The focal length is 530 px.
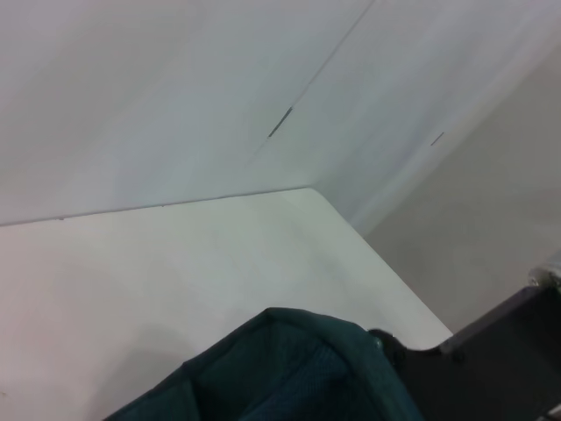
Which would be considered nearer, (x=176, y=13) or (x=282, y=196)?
(x=176, y=13)

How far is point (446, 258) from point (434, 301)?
0.446 ft

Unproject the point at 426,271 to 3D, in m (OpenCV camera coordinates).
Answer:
(0.439, 0.169, 1.552)

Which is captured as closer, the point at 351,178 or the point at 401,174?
the point at 351,178

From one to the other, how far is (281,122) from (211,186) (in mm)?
108

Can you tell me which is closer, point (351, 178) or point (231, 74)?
point (231, 74)

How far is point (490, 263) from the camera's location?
1.46 metres

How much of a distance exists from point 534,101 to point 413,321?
2.792 feet

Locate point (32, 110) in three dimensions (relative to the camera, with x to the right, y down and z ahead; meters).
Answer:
(-0.151, -0.064, 0.337)

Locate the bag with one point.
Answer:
[289,373]

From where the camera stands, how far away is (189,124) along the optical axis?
0.47 m

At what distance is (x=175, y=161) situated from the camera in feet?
1.66

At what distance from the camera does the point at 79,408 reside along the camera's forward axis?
13.88 inches

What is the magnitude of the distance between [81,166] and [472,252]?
1277mm

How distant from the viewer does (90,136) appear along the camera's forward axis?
0.39 m

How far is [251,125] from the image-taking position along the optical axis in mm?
546

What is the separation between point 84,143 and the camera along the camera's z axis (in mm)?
396

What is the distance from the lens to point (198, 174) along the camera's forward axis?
22.16 inches
